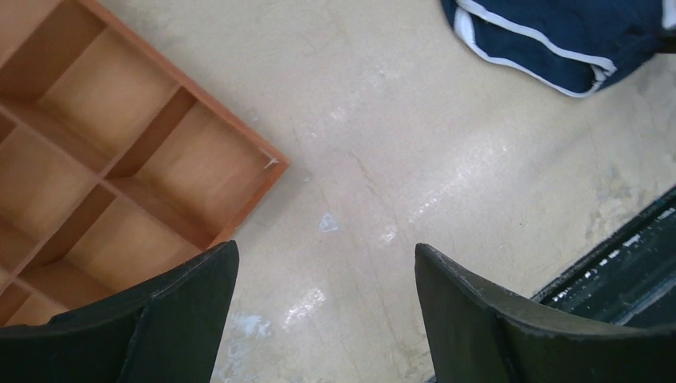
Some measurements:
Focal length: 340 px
Prompt: Length of the straight line joining the point at <328, 274> and the underwear at <558, 40> in m? No need to be exact.
Response: 0.29

Prompt: Distance from camera to the underwear at <558, 40>: does it exceed 0.4m?
Response: no

Prompt: the depth at the point at <598, 175> in m? No need to be exact.
Response: 0.33

